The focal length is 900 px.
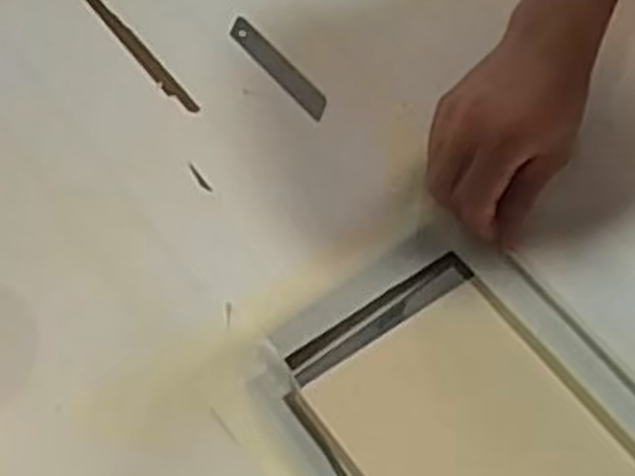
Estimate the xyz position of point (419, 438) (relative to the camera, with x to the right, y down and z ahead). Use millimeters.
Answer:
(60, 117, 525)

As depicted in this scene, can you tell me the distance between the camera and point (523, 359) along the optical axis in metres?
0.543

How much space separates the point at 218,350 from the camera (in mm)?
533

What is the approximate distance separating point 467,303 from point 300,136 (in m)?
0.163

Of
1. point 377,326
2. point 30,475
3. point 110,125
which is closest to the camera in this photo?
point 30,475

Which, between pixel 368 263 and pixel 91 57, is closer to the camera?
pixel 368 263

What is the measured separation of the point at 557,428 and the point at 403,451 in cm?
9.2

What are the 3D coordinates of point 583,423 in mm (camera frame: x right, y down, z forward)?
(155, 108, 527)

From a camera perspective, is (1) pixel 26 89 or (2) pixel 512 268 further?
(1) pixel 26 89

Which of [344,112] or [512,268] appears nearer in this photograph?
[512,268]

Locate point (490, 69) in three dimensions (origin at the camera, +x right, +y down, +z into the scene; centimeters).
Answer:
(10.8, -10.6, 56.6)

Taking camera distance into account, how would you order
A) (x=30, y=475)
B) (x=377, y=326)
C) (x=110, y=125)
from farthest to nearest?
1. (x=110, y=125)
2. (x=377, y=326)
3. (x=30, y=475)

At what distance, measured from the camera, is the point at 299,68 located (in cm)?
64.4

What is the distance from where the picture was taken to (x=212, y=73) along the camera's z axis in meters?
0.639

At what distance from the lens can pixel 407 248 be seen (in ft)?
1.879

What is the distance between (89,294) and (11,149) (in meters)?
0.123

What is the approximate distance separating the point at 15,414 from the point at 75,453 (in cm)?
4.3

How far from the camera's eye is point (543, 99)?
54.3cm

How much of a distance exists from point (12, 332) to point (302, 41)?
11.44 inches

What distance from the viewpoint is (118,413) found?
0.512 metres

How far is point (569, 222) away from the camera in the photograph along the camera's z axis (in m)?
0.584

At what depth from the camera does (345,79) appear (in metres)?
0.642

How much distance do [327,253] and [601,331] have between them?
0.175 metres
